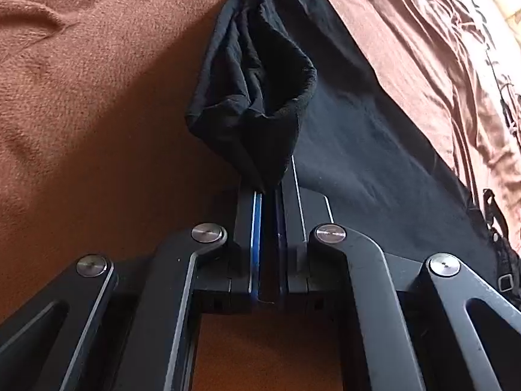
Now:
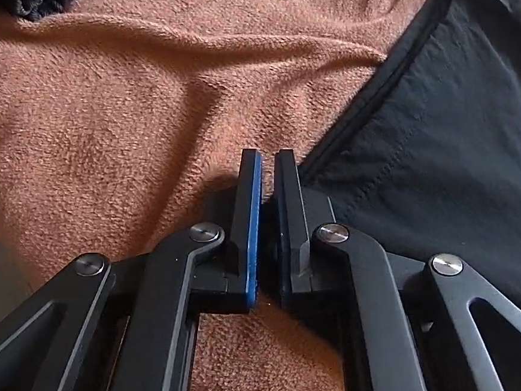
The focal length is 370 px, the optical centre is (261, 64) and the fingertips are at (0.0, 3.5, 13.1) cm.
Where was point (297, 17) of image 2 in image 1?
out of view
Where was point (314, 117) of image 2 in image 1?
out of view
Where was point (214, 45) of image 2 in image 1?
out of view
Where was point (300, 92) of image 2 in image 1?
out of view
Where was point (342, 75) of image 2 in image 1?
[10, 32]
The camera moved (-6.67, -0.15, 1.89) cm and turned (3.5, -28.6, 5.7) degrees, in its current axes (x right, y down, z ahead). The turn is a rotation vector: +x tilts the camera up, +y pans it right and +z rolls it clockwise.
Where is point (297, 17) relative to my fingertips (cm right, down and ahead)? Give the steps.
In image 1: out of view, so can't triangulate
Estimated depth ≈ 17.0 cm
Right of the camera = (x - centre x) * depth / focal length = (297 - 261) * 17.0 / 370 = 1.7 cm
Down from the camera = (y - centre y) * depth / focal length = (17 - 64) * 17.0 / 370 = -2.2 cm
Offset = (right, down, depth) - fingertips = (1.7, -2.2, 17.0) - (0.0, 3.5, 13.1) = (1.7, -5.7, 3.9) cm
Is that point where the fingertips would close? no
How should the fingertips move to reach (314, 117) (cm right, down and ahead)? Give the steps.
In image 1: out of view, so can't triangulate
Estimated depth ≈ 13.9 cm
Right of the camera = (x - centre x) * depth / focal length = (314 - 261) * 13.9 / 370 = 2.0 cm
Down from the camera = (y - centre y) * depth / focal length = (117 - 64) * 13.9 / 370 = 2.0 cm
Offset = (right, down, depth) - fingertips = (2.0, 2.0, 13.9) - (0.0, 3.5, 13.1) = (2.0, -1.5, 0.8) cm
Is that point where the fingertips would close? maybe
